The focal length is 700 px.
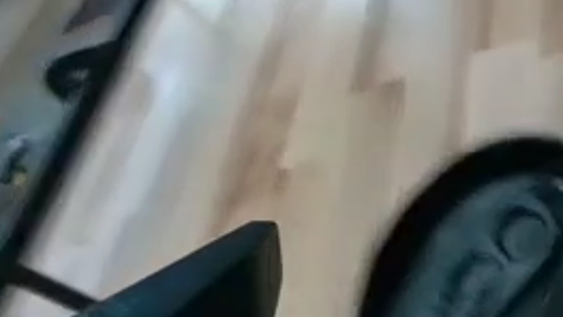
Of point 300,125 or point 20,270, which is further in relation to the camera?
point 300,125

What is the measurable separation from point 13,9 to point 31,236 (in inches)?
9.02

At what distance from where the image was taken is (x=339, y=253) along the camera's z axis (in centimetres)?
36.6

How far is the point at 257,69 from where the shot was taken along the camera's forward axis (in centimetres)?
53.9

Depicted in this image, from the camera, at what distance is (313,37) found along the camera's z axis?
51.2cm

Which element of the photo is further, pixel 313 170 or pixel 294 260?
pixel 313 170

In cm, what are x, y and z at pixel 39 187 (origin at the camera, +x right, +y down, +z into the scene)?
(-19.5, 2.3, 63.9)

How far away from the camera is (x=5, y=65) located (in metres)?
0.41

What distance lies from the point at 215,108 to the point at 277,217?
0.15 meters

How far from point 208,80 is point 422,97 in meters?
0.24

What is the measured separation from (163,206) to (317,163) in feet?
0.46

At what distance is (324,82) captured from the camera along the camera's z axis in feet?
1.54

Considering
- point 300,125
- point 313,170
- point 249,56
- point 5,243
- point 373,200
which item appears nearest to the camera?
point 373,200

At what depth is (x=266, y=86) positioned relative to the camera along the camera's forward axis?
0.52 meters

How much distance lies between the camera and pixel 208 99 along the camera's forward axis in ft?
1.85

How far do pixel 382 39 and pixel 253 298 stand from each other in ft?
1.23

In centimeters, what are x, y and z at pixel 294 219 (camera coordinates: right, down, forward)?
(0.9, 3.5, 40.8)

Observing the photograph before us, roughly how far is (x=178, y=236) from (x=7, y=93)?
0.13m

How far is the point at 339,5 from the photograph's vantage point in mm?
515

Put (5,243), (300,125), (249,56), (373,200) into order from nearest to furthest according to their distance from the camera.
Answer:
(373,200) → (300,125) → (249,56) → (5,243)

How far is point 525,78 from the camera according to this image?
344 mm

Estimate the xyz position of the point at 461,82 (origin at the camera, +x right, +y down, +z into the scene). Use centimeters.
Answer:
(10.0, -4.2, 37.7)

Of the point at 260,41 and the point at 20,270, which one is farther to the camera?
the point at 260,41
